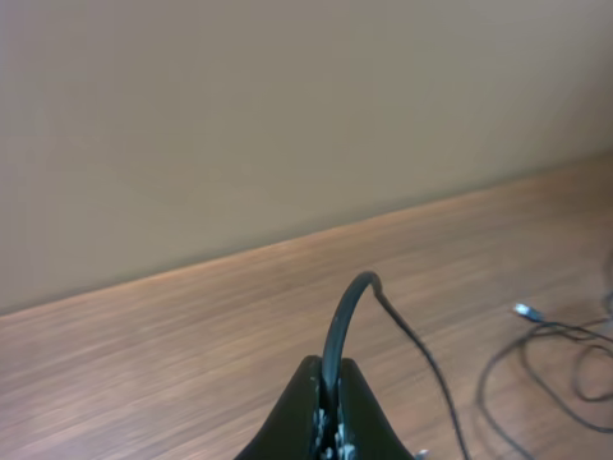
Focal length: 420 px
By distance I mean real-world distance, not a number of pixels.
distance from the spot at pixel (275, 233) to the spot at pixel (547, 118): 0.522 metres
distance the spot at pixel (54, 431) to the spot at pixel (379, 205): 0.526 metres
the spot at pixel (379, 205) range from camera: 0.696 metres
